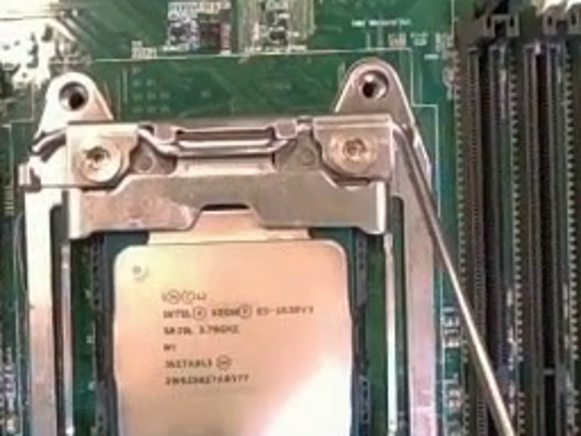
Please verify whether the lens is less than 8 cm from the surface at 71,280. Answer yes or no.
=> No.
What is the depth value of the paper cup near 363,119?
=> Not in this picture.
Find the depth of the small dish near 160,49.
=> Small dish not found.
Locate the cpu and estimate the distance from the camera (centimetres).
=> 228,346, 16.0 cm
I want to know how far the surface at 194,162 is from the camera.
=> 16.3 cm.
